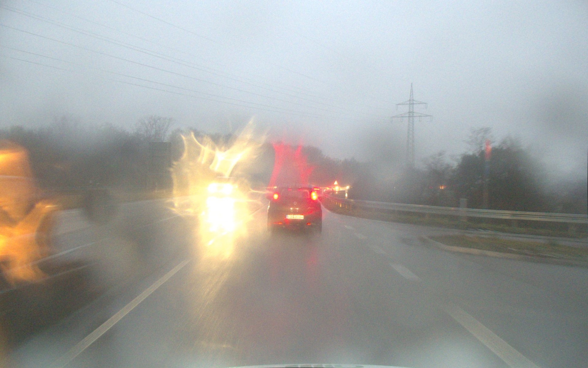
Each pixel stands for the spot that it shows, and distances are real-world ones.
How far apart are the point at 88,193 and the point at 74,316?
3101 millimetres

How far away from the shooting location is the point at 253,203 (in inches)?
534

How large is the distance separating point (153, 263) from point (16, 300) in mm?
3829

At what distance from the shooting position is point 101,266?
299 inches

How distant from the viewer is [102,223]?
8.30 metres

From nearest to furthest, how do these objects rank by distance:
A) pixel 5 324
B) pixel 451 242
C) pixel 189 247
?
pixel 5 324 → pixel 189 247 → pixel 451 242

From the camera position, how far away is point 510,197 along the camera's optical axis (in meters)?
23.2

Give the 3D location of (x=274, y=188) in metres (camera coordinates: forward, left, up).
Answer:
(13.73, 0.66, -0.19)

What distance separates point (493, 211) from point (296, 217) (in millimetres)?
9597

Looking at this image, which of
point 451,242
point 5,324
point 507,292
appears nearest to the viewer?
point 5,324

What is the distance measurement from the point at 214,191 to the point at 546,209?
103 feet

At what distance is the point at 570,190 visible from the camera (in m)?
22.0

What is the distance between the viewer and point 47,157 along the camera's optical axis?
50096mm

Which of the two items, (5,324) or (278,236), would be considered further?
(278,236)

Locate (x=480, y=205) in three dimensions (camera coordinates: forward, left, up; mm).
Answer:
(23540, -8661, -1080)

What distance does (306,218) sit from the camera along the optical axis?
13.7m

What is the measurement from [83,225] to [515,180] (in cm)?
2605

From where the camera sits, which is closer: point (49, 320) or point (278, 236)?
point (49, 320)

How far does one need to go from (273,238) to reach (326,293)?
6913mm

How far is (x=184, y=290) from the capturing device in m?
6.72

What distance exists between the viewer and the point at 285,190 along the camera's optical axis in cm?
1376

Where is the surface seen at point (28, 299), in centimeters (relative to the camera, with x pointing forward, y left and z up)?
(553, 302, -126)

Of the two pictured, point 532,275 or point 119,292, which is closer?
point 119,292
